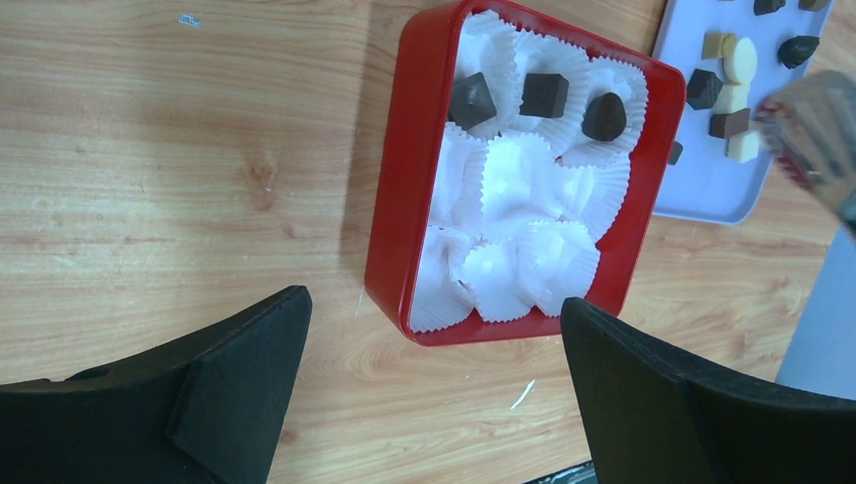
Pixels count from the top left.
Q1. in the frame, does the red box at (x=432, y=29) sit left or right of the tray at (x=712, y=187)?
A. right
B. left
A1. B. left

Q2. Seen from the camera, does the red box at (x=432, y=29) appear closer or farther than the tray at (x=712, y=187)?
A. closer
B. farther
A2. A. closer

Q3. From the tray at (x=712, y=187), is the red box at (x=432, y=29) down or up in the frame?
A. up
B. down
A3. A. up

